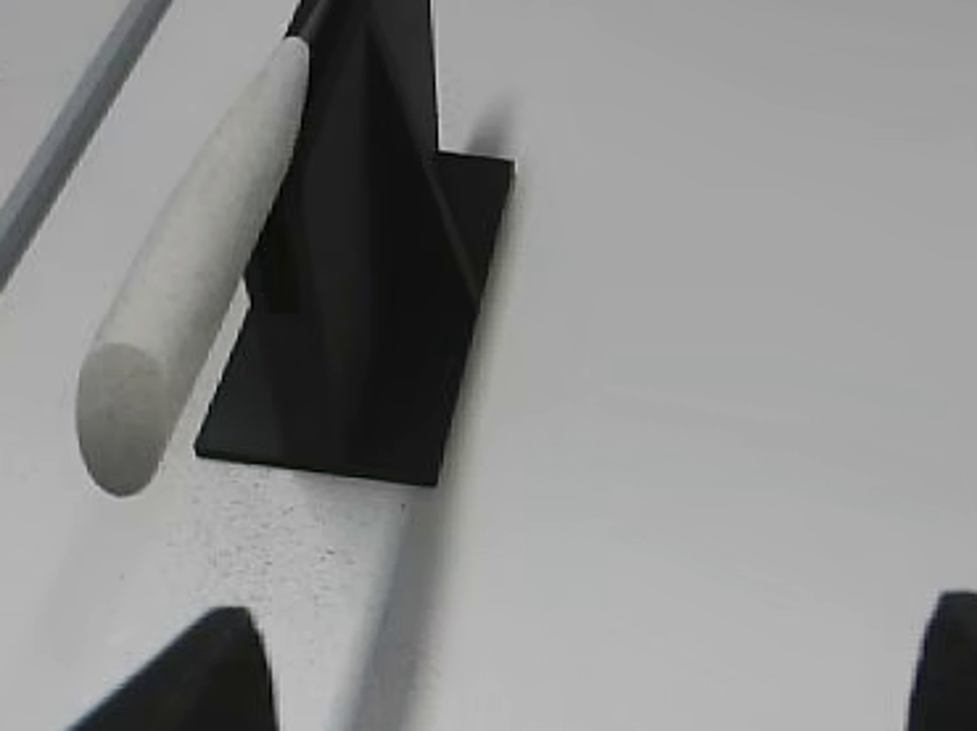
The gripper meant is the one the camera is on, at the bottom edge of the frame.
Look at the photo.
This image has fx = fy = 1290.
Horizontally, the handle located at (202, 257) is offset from the gripper to the left.
From where the picture was taken, the handle located at (202, 257) is about 277 mm away.
